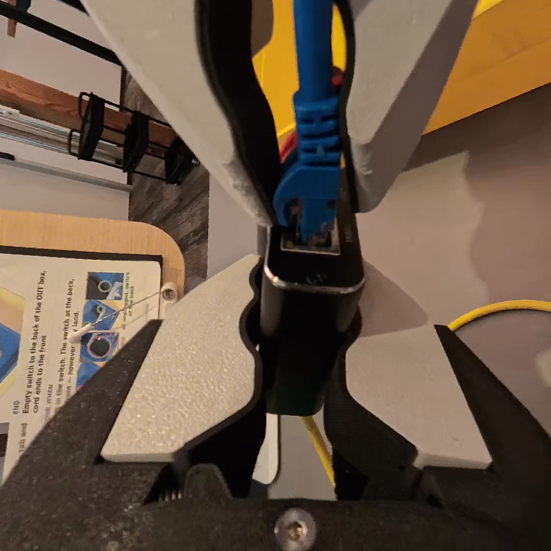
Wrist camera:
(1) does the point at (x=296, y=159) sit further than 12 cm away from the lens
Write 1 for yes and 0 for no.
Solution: 0
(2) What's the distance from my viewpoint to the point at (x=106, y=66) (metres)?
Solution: 4.921 m.
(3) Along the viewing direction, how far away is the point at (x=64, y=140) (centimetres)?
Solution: 423.5 cm.
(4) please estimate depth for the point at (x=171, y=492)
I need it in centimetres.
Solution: 6.5 cm.
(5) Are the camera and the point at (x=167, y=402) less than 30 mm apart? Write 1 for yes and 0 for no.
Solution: 0
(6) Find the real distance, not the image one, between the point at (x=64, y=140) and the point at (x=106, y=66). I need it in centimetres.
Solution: 142.1 cm.
